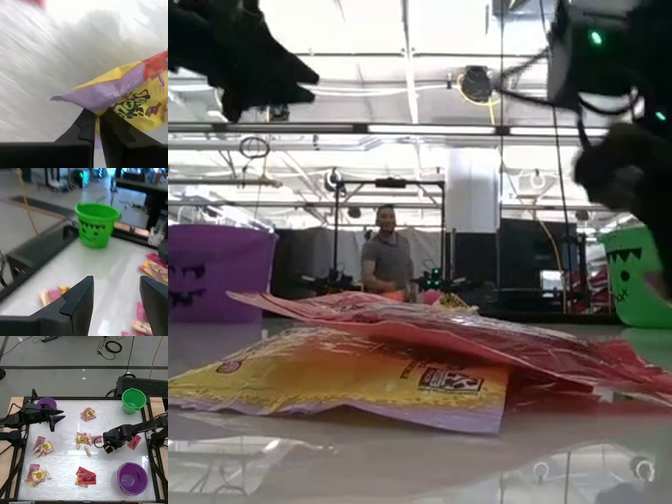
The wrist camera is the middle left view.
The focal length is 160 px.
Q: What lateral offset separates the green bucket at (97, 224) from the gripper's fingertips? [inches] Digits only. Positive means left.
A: 1.2
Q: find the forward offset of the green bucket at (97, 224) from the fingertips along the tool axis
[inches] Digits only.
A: 17.6
